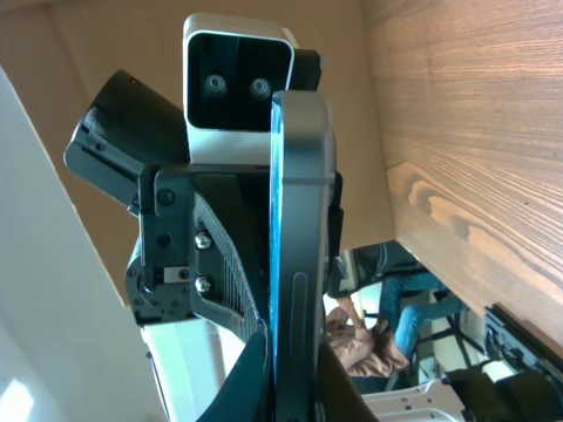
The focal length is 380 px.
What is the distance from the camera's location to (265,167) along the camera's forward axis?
7.00 inches

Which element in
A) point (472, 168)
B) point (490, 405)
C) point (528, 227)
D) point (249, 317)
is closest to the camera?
point (249, 317)

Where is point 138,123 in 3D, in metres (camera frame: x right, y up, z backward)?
(-0.085, 0.052, -0.228)

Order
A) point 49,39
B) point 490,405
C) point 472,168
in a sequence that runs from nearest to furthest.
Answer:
point 490,405
point 472,168
point 49,39

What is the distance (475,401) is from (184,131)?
0.45m

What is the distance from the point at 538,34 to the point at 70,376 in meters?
3.44

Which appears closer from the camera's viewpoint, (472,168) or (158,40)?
(472,168)

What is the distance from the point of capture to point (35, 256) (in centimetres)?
256.0

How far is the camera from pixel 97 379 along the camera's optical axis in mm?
2942

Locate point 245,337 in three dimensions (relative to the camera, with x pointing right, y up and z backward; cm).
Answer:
(-1.2, -4.2, -12.7)

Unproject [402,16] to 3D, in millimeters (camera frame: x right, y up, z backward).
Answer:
(207, 331, -638)

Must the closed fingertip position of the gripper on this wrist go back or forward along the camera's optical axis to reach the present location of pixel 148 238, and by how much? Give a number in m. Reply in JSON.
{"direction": "forward", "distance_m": 0.082}

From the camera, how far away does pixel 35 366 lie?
2.82m

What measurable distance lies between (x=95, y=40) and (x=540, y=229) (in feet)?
2.77

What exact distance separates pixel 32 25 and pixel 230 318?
0.87 meters

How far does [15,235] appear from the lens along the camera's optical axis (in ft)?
8.19

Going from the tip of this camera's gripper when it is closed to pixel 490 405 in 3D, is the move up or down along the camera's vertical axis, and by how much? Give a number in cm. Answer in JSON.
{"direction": "down", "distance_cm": 19.6}

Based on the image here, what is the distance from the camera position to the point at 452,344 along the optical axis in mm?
2422

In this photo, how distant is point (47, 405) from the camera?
2.89m

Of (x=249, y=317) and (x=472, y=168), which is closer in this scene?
(x=249, y=317)

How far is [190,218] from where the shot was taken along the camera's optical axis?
168 mm

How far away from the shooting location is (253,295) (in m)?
0.12

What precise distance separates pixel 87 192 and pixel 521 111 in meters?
0.85

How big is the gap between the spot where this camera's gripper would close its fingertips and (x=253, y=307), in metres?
0.03

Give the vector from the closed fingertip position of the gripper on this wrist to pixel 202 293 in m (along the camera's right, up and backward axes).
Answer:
(-0.036, 0.000, -0.067)

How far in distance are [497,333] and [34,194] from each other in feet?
8.73
